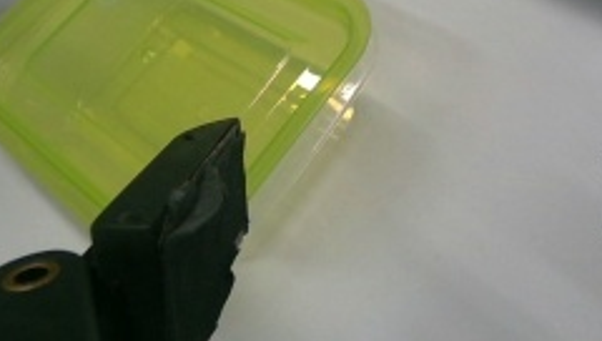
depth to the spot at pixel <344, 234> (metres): 0.203
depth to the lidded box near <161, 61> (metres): 0.267
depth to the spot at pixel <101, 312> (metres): 0.072
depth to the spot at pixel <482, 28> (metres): 0.216
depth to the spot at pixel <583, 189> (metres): 0.178
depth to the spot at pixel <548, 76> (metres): 0.198
